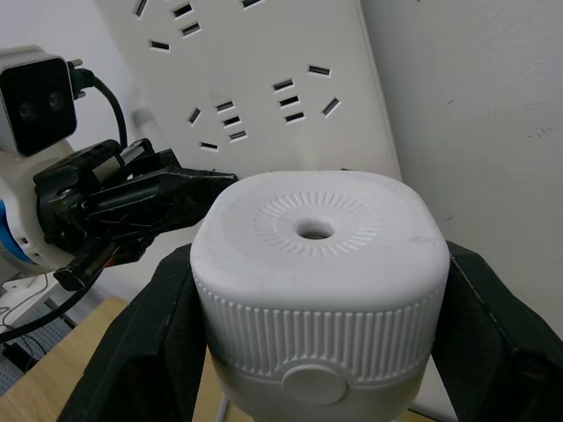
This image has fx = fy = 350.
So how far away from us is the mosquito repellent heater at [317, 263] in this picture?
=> 2.7 inches
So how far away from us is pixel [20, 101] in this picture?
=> 6.4 inches
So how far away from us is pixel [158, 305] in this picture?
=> 2.6 inches
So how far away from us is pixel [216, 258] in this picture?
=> 2.8 inches
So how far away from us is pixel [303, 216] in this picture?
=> 3.5 inches
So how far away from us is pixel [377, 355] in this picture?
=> 2.6 inches
